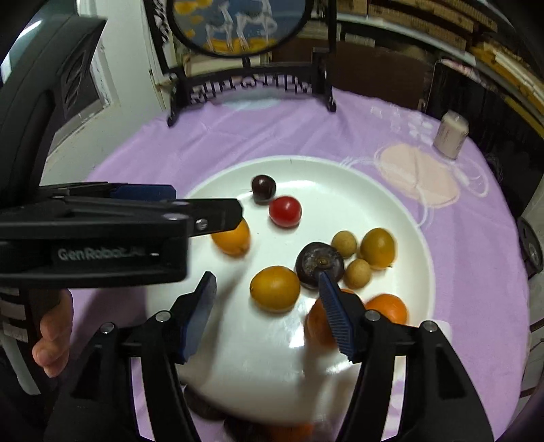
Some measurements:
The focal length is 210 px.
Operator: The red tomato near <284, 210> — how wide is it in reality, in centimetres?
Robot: 3.1 centimetres
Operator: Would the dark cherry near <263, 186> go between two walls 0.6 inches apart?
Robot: Nope
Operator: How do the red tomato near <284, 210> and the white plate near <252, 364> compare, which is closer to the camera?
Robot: The white plate
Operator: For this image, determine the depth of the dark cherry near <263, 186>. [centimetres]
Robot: 21.3 centimetres
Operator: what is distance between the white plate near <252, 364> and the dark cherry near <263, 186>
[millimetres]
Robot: 167 millimetres
